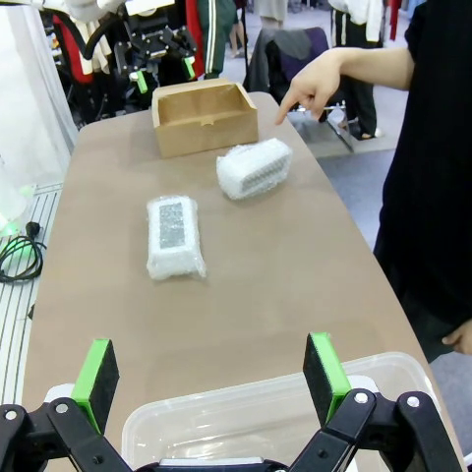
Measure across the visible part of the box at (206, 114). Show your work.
Physical size ≈ 24.0 cm
Opposite edges: (153, 124), (255, 106)
Apparent size = √((255 - 153)² + (124 - 106)²) = 104 px
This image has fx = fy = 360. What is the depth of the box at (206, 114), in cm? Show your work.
Depth = focal length · physical size / apparent size = 360 · 24.0 / 104 = 83.1 cm
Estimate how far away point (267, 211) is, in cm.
67.1
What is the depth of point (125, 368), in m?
0.486
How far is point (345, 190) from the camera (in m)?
2.045
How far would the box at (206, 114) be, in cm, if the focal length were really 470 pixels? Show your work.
Depth = focal length · physical size / apparent size = 470 · 24.0 / 104 = 108.5 cm
